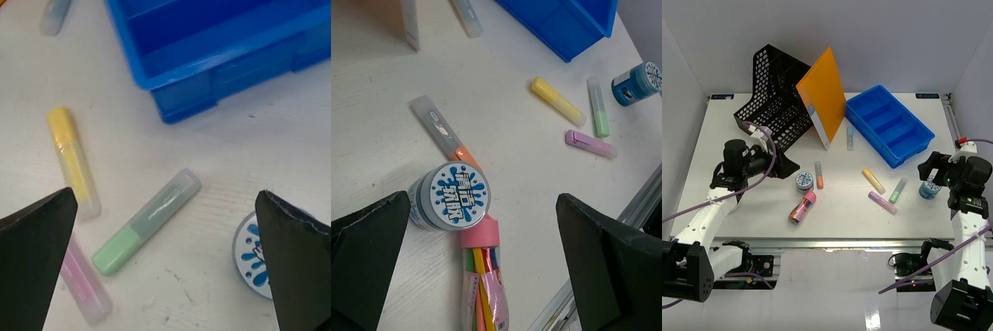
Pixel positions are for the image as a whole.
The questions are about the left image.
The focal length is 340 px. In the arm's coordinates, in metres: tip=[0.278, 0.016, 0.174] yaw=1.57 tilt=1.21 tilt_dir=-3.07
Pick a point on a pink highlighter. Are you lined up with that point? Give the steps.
Pink highlighter: pixel (86, 285)
Going straight down, the gripper lands at: (208, 233)
Offset right in the picture ≈ -0.106 m
Offset up in the picture ≈ -0.044 m
Picture right, in the arm's axes = (cos(yaw), sin(yaw)) = (cos(1.57), sin(1.57)) = (0.001, 1.000)
Picture up, in the arm's axes = (-sin(yaw), cos(yaw)) = (-1.000, 0.001)
Move = offset right × picture right + offset up × picture up = -0.106 × (0.001, 1.000) + (-0.044) × (-1.000, 0.001) = (0.044, -0.106) m
New position = tip + move = (0.278, 0.016) + (0.044, -0.106) = (0.322, -0.090) m
Distance to move = √(0.044² + (-0.106)²) = 0.115 m
Lined up (within 0.02 m)? 0.115 ≥ 0.02, so no
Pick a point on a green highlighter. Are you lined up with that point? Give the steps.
Green highlighter: pixel (146, 222)
Going straight down, the gripper lands at: (208, 233)
Offset right in the picture ≈ -0.052 m
Offset up in the picture ≈ 0.009 m
Picture right, in the arm's axes = (cos(yaw), sin(yaw)) = (cos(1.57), sin(1.57)) = (0.001, 1.000)
Picture up, in the arm's axes = (-sin(yaw), cos(yaw)) = (-1.000, 0.001)
Move = offset right × picture right + offset up × picture up = -0.052 × (0.001, 1.000) + 0.009 × (-1.000, 0.001) = (-0.009, -0.052) m
New position = tip + move = (0.278, 0.016) + (-0.009, -0.052) = (0.269, -0.036) m
Distance to move = √((-0.009)² + (-0.052)²) = 0.053 m
Lined up (within 0.02 m)? 0.053 ≥ 0.02, so no
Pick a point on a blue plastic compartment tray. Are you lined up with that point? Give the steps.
Blue plastic compartment tray: pixel (249, 76)
Going straight down, the gripper lands at: (208, 233)
Offset right in the picture ≈ 0.043 m
Offset up in the picture ≈ 0.135 m
Picture right, in the arm's axes = (cos(yaw), sin(yaw)) = (cos(1.57), sin(1.57)) = (0.001, 1.000)
Picture up, in the arm's axes = (-sin(yaw), cos(yaw)) = (-1.000, 0.001)
Move = offset right × picture right + offset up × picture up = 0.043 × (0.001, 1.000) + 0.135 × (-1.000, 0.001) = (-0.135, 0.043) m
New position = tip + move = (0.278, 0.016) + (-0.135, 0.043) = (0.143, 0.059) m
Distance to move = √((-0.135)² + 0.043²) = 0.142 m
Lined up (within 0.02 m)? 0.142 ≥ 0.02, so no
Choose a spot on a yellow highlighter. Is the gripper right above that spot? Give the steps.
Yellow highlighter: pixel (73, 158)
Going straight down, the gripper lands at: (208, 233)
Offset right in the picture ≈ -0.127 m
Offset up in the picture ≈ 0.070 m
Picture right, in the arm's axes = (cos(yaw), sin(yaw)) = (cos(1.57), sin(1.57)) = (0.001, 1.000)
Picture up, in the arm's axes = (-sin(yaw), cos(yaw)) = (-1.000, 0.001)
Move = offset right × picture right + offset up × picture up = -0.127 × (0.001, 1.000) + 0.070 × (-1.000, 0.001) = (-0.070, -0.127) m
New position = tip + move = (0.278, 0.016) + (-0.070, -0.127) = (0.208, -0.111) m
Distance to move = √((-0.070)² + (-0.127)²) = 0.145 m
Lined up (within 0.02 m)? 0.145 ≥ 0.02, so no
